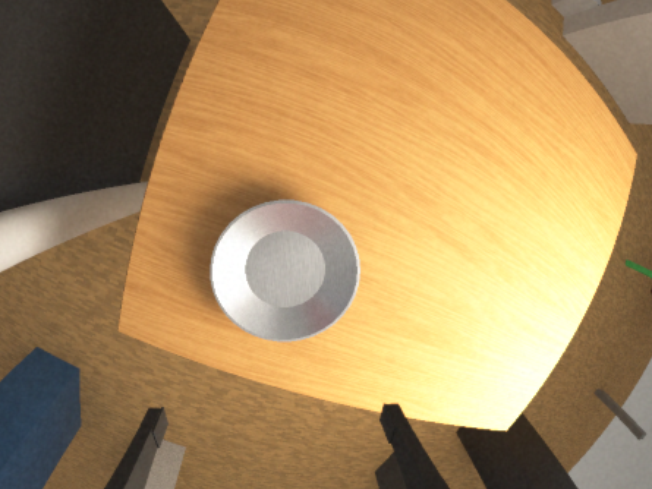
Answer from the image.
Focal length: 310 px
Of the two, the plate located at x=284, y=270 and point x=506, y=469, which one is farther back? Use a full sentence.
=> Of the plate located at x=284, y=270 and point x=506, y=469, the camera is farther from point x=506, y=469.
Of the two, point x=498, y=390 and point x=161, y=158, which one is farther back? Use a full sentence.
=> Of point x=498, y=390 and point x=161, y=158, the camera is farther from point x=498, y=390.
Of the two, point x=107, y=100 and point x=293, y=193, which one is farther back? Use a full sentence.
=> Of point x=107, y=100 and point x=293, y=193, the camera is farther from point x=107, y=100.
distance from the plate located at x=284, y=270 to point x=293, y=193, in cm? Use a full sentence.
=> The plate located at x=284, y=270 and point x=293, y=193 sit about 8.0 centimetres from each other.
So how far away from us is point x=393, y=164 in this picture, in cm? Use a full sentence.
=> In camera coordinates, point x=393, y=164 has a depth of 31.6 centimetres.
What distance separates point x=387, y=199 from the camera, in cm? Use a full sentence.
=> The z-distance from the camera to point x=387, y=199 is 32.5 centimetres.
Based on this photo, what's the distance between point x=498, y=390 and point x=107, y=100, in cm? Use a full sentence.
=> The straight-line distance between point x=498, y=390 and point x=107, y=100 is 103.2 centimetres.
